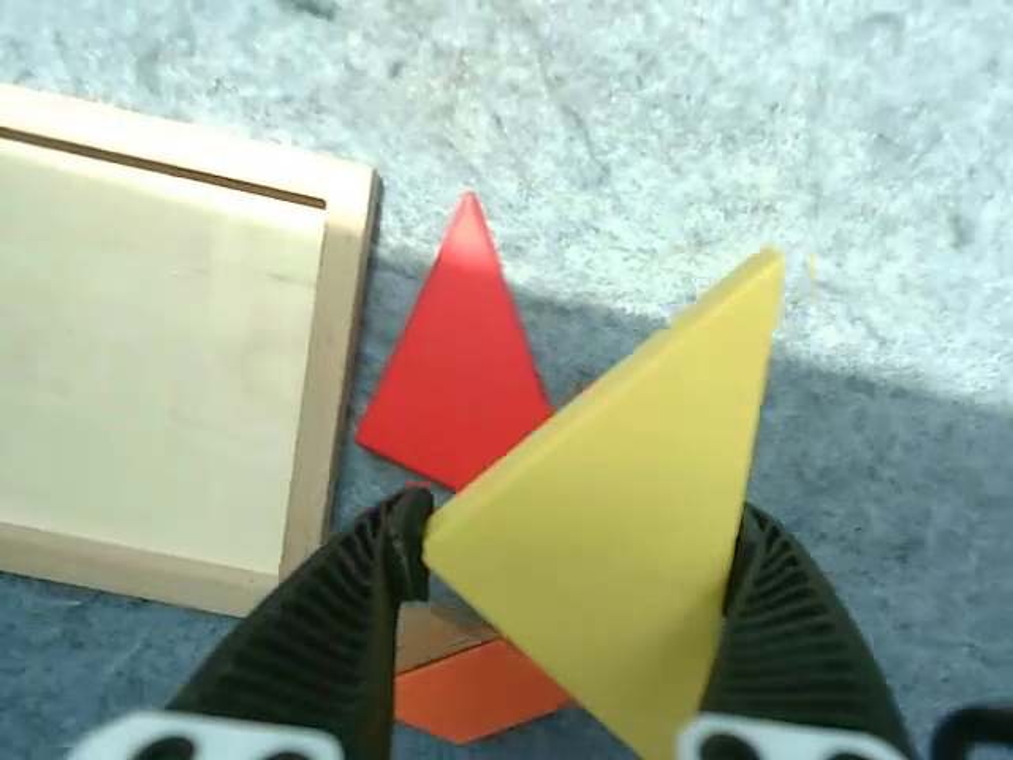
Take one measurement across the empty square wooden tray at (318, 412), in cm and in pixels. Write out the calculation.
Physical size: about 11.9 cm
Opposite edges: (118, 593), (193, 126)
Size in pixels = sqrt((193 - 118)^2 + (593 - 126)^2) = 473 px
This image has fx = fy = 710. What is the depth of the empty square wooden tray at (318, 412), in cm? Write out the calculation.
Distance = focal length * physical size / size in pixels = 710 * 11.9 / 473 = 17.9 cm
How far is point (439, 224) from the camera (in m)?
0.173
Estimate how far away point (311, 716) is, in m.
0.078
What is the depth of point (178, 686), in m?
0.201
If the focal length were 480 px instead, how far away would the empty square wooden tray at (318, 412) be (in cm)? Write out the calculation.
Distance = focal length * physical size / size in pixels = 480 * 11.9 / 473 = 12.1 cm
